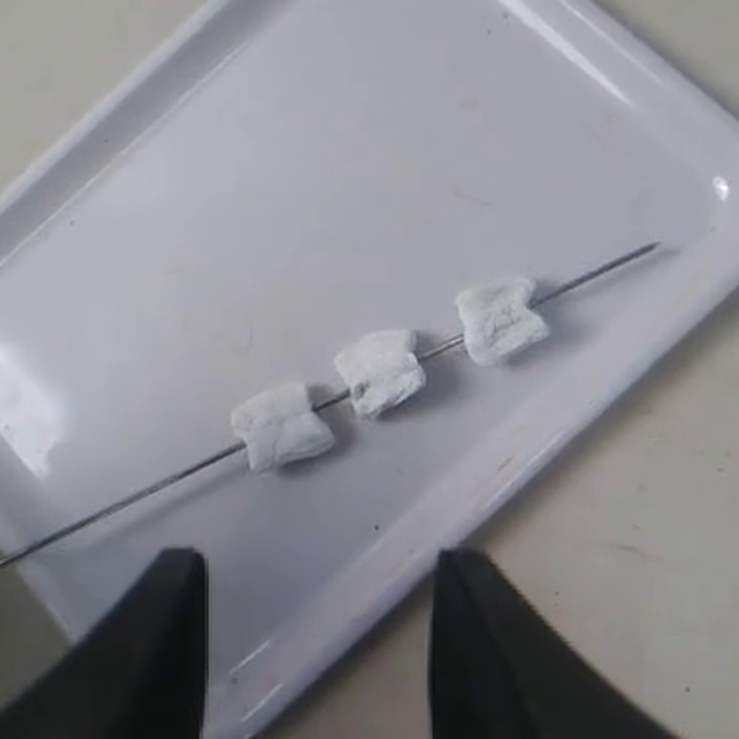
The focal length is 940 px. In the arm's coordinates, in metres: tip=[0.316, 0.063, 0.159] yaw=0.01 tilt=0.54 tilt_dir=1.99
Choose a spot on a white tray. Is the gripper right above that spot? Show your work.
White tray: pixel (381, 129)
Where the gripper would land: (446, 547)
Offset right in the image ≈ -0.022 m
Offset up in the image ≈ 0.138 m
Image right, in the arm's axes = (cos(yaw), sin(yaw)) = (cos(0.01), sin(0.01)) = (1.000, 0.010)
Image up, in the arm's axes = (-sin(yaw), cos(yaw)) = (-0.010, 1.000)
Move = offset right · image right + offset up · image up = -0.022 · (1.000, 0.010) + 0.138 · (-0.010, 1.000) = (-0.023, 0.138) m
Goal = tip + move = (0.316, 0.063) + (-0.023, 0.138) = (0.293, 0.201) m
Distance to move = √((-0.023)² + 0.138²) = 0.140 m
Lined up (within 0.02 m)? 0.140 ≥ 0.02, so no
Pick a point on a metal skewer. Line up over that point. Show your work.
Metal skewer: pixel (157, 487)
Where the gripper would land: (446, 547)
Offset right in the image ≈ -0.095 m
Offset up in the image ≈ 0.017 m
Image right, in the arm's axes = (cos(yaw), sin(yaw)) = (cos(0.01), sin(0.01)) = (1.000, 0.010)
Image up, in the arm's axes = (-sin(yaw), cos(yaw)) = (-0.010, 1.000)
Move = offset right · image right + offset up · image up = -0.095 · (1.000, 0.010) + 0.017 · (-0.010, 1.000) = (-0.095, 0.016) m
Goal = tip + move = (0.316, 0.063) + (-0.095, 0.016) = (0.221, 0.079) m
Distance to move = √((-0.095)² + 0.016²) = 0.096 m
Already lined up (within 0.02 m)? 0.096 ≥ 0.02, so no
